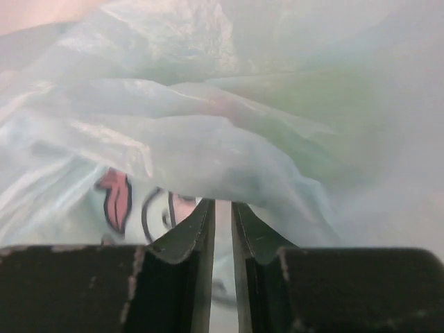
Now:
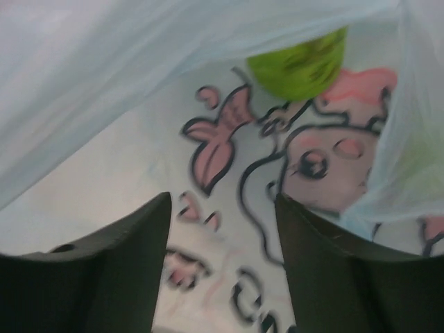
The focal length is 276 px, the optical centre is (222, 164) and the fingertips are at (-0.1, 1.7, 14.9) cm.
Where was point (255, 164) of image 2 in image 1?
[150, 197]
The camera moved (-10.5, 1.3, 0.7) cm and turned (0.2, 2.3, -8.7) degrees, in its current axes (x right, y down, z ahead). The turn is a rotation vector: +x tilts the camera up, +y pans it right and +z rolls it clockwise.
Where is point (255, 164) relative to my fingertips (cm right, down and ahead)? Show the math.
Same point in image 1: (150, 197)
Lens distortion: small
Without the rotation = (150, 197) rotated by (-0.2, -2.3, 8.7) degrees = (134, 186)
Parallax in x = 134 − 255 = -121 px
Pixels from centre = 134 − 222 = -88 px
Depth = (focal length × move right − pixels from centre × move ahead) ÷ parallax = (276 × (-10.5) − (-88) × 0.7) ÷ (-121) = (-2898 − (-61.6)) ÷ (-121) = -2836.4 ÷ (-121) = 23.4 cm
Right of the camera = (x − centre x) × depth ÷ focal length = (255 − 222) × 23.4 ÷ 276 = 2.8 cm
Down from the camera = (y − centre y) × depth ÷ focal length = (164 − 164) × 23.4 ÷ 276 = 0.0 cm
From the fingertips = (right, down, depth) − fingertips = (2.8, 0.0, 23.4) − (-0.1, 1.7, 14.9) = (2.9, -1.7, 8.5) cm
Between the fingers? no
